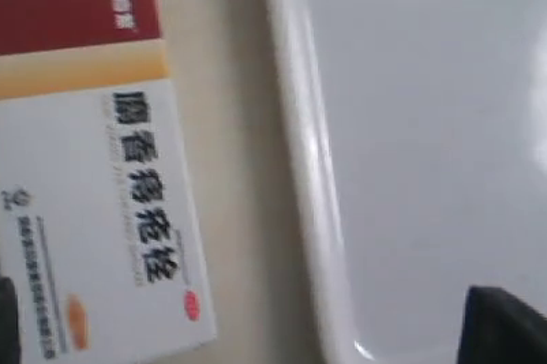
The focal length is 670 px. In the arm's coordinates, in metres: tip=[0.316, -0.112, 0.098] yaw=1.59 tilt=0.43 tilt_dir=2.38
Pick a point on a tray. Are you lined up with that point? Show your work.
Tray: pixel (479, 29)
Spot straight below the gripper: (159, 241)
Offset right in the picture ≈ 0.137 m
Offset up in the picture ≈ 0.071 m
Picture right, in the arm's axes = (cos(yaw), sin(yaw)) = (cos(1.59), sin(1.59)) = (-0.019, 1.000)
Picture up, in the arm's axes = (-sin(yaw), cos(yaw)) = (-1.000, -0.019)
Move = offset right × picture right + offset up × picture up = 0.137 × (-0.019, 1.000) + 0.071 × (-1.000, -0.019) = (-0.074, 0.136) m
New position = tip + move = (0.316, -0.112) + (-0.074, 0.136) = (0.242, 0.024) m
Length of the move = √((-0.074)² + 0.136²) = 0.155 m
Lined up (within 0.02 m)? 0.155 ≥ 0.02, so no
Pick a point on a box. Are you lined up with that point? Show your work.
Box: pixel (60, 47)
Spot straight below the gripper: (159, 241)
Offset right in the picture ≈ -0.027 m
Offset up in the picture ≈ 0.058 m
Picture right, in the arm's axes = (cos(yaw), sin(yaw)) = (cos(1.59), sin(1.59)) = (-0.019, 1.000)
Picture up, in the arm's axes = (-sin(yaw), cos(yaw)) = (-1.000, -0.019)
Move = offset right × picture right + offset up × picture up = -0.027 × (-0.019, 1.000) + 0.058 × (-1.000, -0.019) = (-0.057, -0.028) m
New position = tip + move = (0.316, -0.112) + (-0.057, -0.028) = (0.259, -0.140) m
Length of the move = √((-0.057)² + (-0.028)²) = 0.064 m
Lined up (within 0.02 m)? 0.064 ≥ 0.02, so no
